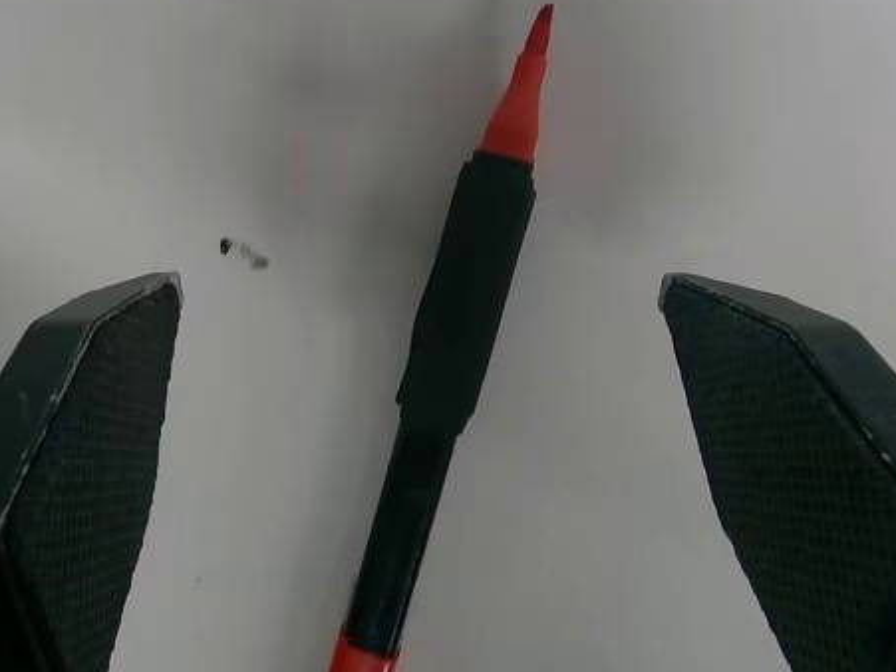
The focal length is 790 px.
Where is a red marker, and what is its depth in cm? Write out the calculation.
Position in the image: (463, 297)
Edge pixels: (411, 347), (486, 368)
Apparent size = sqrt((486 - 411)**2 + (368 - 347)**2) = 78 px
Real size ~ 1.2 cm
Depth = focal length * real size / apparent size = 790 * 1.2 / 78 = 12.2 cm
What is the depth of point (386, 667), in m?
0.124
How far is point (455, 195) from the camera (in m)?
0.129
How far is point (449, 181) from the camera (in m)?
0.136
